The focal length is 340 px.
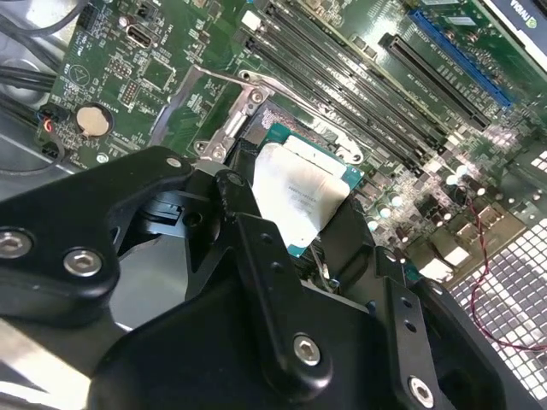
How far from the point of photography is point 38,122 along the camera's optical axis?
9.32 inches

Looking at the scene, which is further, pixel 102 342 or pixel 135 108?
pixel 135 108

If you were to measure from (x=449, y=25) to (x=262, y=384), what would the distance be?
18.8 centimetres

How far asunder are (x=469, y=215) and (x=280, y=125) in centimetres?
19.5

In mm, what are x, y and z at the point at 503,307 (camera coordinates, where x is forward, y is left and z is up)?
(305, -211, -96)

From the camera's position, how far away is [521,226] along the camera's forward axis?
235 millimetres

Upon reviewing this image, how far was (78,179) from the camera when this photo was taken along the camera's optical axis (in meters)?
0.081

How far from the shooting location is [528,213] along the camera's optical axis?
0.769ft

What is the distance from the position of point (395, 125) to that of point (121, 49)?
0.181m

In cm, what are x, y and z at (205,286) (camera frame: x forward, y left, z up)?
(9.5, 1.9, -2.4)

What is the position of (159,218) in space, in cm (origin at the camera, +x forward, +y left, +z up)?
(10.5, 3.5, -0.5)

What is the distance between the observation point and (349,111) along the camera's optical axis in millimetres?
223

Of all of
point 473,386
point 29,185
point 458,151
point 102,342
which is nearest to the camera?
point 102,342

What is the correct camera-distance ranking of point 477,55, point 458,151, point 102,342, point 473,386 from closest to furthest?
1. point 102,342
2. point 473,386
3. point 477,55
4. point 458,151

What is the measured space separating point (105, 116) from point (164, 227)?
14.9cm

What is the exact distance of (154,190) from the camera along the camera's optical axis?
95 millimetres

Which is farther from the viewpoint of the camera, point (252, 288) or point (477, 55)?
point (477, 55)

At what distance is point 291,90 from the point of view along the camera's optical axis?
21.6cm

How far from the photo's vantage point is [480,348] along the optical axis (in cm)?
9.4

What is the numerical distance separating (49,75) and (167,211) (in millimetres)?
184

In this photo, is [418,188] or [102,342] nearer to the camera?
[102,342]

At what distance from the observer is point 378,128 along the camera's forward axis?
0.755 feet
